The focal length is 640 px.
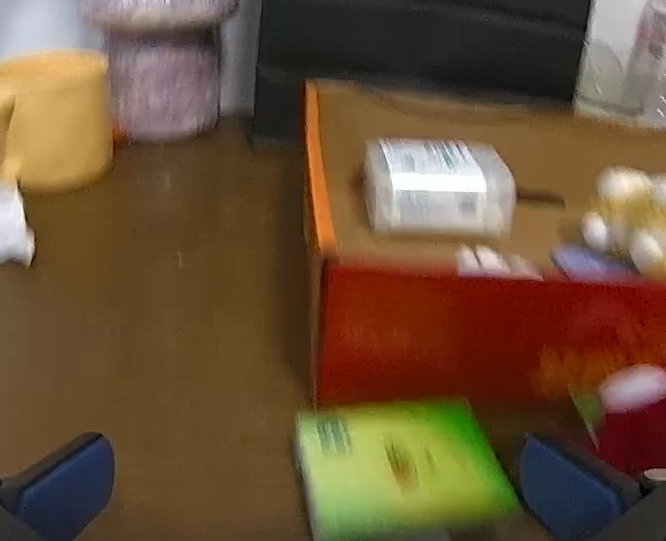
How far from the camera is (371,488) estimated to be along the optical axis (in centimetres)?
19.4

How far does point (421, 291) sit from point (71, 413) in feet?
0.472

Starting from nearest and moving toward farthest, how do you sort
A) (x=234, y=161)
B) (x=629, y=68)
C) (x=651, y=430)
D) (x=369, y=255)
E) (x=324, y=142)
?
1. (x=651, y=430)
2. (x=369, y=255)
3. (x=324, y=142)
4. (x=234, y=161)
5. (x=629, y=68)

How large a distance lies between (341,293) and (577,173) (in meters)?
0.295

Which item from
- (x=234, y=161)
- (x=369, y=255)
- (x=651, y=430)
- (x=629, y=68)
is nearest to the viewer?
(x=651, y=430)

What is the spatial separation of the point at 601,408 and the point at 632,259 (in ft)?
0.430

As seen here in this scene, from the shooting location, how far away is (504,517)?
21.0 centimetres

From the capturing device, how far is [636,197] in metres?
0.336

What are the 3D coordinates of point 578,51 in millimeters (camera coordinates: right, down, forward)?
(192, -170, 456)

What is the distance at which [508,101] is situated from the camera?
48.3 cm

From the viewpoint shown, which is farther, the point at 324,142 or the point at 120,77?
the point at 120,77

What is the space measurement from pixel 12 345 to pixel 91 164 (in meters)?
0.190

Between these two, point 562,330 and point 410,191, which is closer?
point 562,330

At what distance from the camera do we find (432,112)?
415 mm

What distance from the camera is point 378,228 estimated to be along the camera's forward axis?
0.375m

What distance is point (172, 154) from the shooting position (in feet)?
1.553

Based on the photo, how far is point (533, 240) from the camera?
15.64 inches

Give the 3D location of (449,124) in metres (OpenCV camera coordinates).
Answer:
(0.078, -0.098, 0.419)

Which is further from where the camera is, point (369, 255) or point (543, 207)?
point (543, 207)

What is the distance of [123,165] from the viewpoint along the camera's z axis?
0.452 meters

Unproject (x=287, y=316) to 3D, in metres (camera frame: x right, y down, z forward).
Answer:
(-0.022, 0.022, 0.308)

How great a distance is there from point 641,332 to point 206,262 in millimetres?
223

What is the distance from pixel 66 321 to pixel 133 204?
128mm
